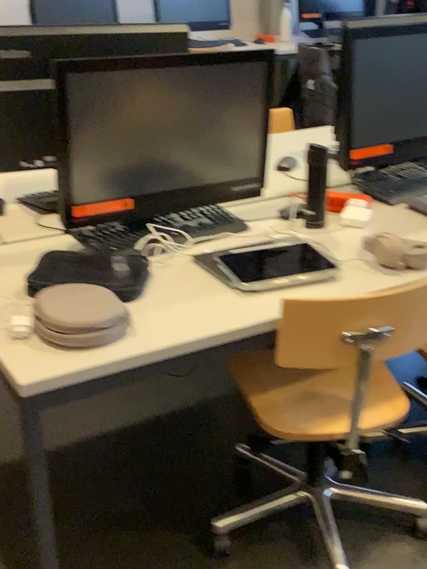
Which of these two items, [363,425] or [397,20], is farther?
[397,20]

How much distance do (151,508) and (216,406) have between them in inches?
20.3

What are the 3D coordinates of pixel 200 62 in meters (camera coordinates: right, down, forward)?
(-0.03, -0.55, 2.03)

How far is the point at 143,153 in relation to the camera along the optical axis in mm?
2011

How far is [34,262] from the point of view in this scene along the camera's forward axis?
6.22ft

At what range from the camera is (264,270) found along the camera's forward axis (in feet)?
6.08

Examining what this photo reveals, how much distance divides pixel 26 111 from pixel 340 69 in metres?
0.89

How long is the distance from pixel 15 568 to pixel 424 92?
1806mm

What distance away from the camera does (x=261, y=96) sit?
216 cm

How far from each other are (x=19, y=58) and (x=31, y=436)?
1059 millimetres

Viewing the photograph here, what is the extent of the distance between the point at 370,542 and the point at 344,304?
787 mm

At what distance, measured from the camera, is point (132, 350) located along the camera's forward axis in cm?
155

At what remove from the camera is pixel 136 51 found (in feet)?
7.07

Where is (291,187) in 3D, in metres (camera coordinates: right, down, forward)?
(0.24, -0.30, 2.45)

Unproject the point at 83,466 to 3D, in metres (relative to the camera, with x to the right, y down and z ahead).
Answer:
(-0.38, 0.54, 2.39)

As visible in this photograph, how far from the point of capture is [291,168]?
250 cm

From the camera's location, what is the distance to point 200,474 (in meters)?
2.34

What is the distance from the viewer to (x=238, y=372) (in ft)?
6.79

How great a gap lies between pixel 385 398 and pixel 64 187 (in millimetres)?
957
